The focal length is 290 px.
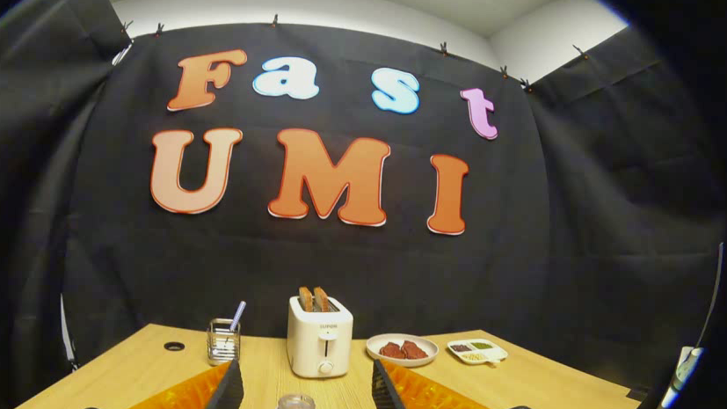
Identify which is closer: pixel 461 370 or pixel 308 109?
pixel 461 370

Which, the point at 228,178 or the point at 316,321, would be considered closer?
the point at 316,321

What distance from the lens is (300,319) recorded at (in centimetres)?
46.4

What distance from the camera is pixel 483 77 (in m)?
1.162

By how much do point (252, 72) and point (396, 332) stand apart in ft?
3.493

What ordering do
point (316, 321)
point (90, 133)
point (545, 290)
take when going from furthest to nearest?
point (545, 290) > point (90, 133) > point (316, 321)

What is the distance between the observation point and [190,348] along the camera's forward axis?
471 mm

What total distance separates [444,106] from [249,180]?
0.758 metres

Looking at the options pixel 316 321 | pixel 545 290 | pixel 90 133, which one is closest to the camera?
pixel 316 321

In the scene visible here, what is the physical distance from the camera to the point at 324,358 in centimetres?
44.7

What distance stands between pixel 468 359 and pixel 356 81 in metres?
1.001

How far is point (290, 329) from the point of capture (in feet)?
1.699

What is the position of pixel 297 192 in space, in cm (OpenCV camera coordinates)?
(-17.5, -4.0, 76.0)

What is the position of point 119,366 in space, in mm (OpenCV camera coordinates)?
(-447, 333, 303)

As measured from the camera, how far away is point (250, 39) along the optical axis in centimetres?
88.9

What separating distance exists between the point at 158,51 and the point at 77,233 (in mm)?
862

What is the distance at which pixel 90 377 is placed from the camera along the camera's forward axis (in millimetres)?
223

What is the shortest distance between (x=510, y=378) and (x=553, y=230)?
84.0cm

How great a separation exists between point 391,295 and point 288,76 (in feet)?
2.833

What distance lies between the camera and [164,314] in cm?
62.0

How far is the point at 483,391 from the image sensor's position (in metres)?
0.403

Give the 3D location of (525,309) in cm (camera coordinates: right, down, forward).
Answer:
(66.2, 42.7, 93.8)

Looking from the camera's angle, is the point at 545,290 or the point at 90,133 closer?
the point at 90,133
